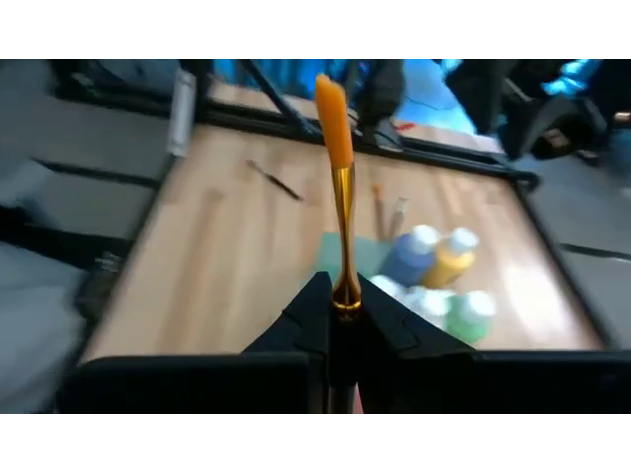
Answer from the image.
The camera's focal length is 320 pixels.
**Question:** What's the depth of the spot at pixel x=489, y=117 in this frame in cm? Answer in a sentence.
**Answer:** The spot at pixel x=489, y=117 lies at roughly 24.4 cm from the camera.

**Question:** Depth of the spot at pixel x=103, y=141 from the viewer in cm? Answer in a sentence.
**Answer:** In this image, the depth of the spot at pixel x=103, y=141 is roughly 176.0 cm.

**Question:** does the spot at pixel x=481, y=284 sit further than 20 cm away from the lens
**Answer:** yes

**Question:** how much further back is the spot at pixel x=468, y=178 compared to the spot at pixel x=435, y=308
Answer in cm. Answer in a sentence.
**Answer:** The spot at pixel x=468, y=178 sits deeper in the scene than the spot at pixel x=435, y=308, by 44.3 cm.

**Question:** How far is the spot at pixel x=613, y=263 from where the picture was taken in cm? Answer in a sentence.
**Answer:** The spot at pixel x=613, y=263 has a depth from the camera of 198.6 cm.

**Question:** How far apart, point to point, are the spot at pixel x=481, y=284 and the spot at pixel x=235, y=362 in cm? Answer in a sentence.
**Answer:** In the real scene, the spot at pixel x=481, y=284 and the spot at pixel x=235, y=362 are separated by 58.8 cm, point to point.

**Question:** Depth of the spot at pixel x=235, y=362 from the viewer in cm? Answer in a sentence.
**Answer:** The range from the camera to the spot at pixel x=235, y=362 is 3.5 cm.

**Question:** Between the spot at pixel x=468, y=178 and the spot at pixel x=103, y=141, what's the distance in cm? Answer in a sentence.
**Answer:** distance from the spot at pixel x=468, y=178 to the spot at pixel x=103, y=141 is roughly 187.7 cm

